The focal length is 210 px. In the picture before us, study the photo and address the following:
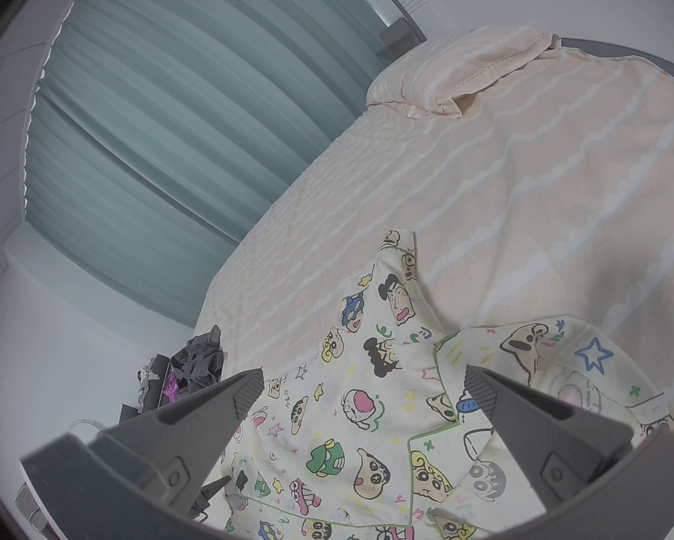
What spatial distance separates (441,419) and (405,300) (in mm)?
105

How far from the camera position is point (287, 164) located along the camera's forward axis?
1285mm

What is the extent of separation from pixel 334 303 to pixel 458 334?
0.676 ft

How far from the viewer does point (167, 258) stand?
166.2 centimetres

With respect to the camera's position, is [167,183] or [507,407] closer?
[507,407]

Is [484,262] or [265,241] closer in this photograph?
[484,262]

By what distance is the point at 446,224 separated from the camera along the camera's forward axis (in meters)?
0.239

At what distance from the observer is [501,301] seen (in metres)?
0.149

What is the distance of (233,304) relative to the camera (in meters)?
0.749

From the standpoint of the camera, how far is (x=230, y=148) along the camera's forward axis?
1166mm

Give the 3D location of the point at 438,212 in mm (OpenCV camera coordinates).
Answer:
(133, -76, 258)

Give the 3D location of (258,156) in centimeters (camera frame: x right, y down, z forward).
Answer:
(-50.8, -70.7, 122.6)

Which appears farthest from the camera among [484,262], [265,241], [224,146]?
[224,146]

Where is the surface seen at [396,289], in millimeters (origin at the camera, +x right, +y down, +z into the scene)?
(58, 19, 204)

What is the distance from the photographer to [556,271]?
124 mm

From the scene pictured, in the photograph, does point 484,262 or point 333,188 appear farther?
point 333,188

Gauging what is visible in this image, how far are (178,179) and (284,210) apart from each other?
3.365ft

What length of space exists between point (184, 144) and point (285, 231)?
1125 millimetres

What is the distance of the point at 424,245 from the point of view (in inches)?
9.91

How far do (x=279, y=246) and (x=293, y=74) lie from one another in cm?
104.9

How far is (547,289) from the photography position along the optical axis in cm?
12.5

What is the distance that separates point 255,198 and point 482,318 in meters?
1.537

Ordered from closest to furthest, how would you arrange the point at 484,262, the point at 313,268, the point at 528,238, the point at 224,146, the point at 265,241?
the point at 528,238, the point at 484,262, the point at 313,268, the point at 265,241, the point at 224,146
